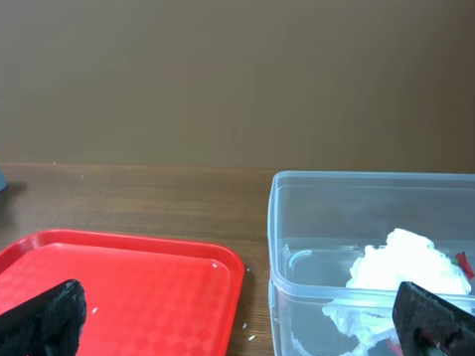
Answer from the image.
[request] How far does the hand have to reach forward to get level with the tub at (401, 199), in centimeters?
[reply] 25.3 centimeters.
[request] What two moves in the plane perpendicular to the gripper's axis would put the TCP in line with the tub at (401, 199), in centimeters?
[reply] The gripper should go 18.3 centimeters right and 10.3 centimeters down.
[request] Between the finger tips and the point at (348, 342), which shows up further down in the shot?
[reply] In the shot, the point at (348, 342) appears further down.
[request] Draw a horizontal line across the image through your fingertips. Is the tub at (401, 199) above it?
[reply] Yes.
